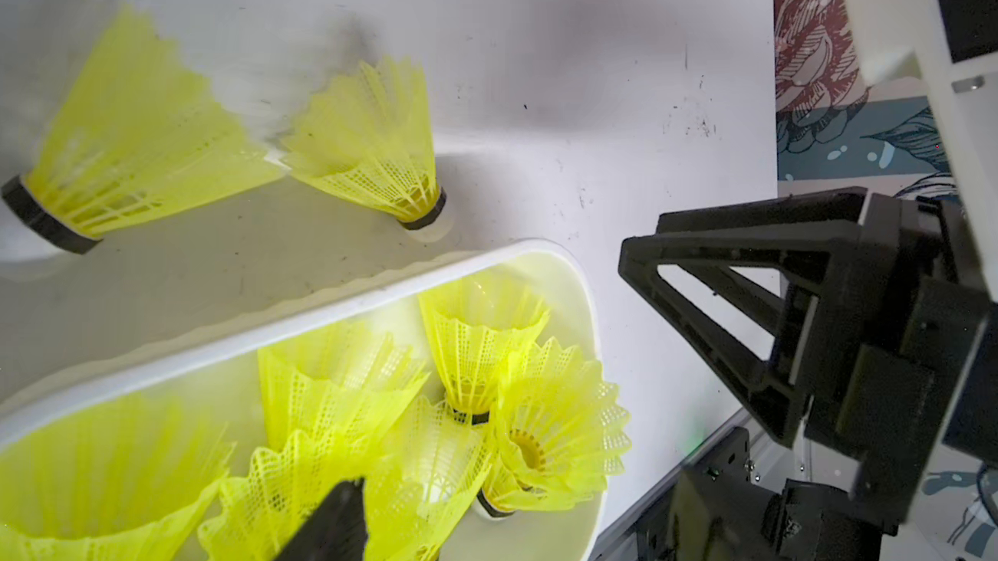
| left/right shift for the shuttlecock at <60, 555> | Left 4 inches. |
| the shuttlecock at <60, 555> depth (from camera) | 5 inches. |
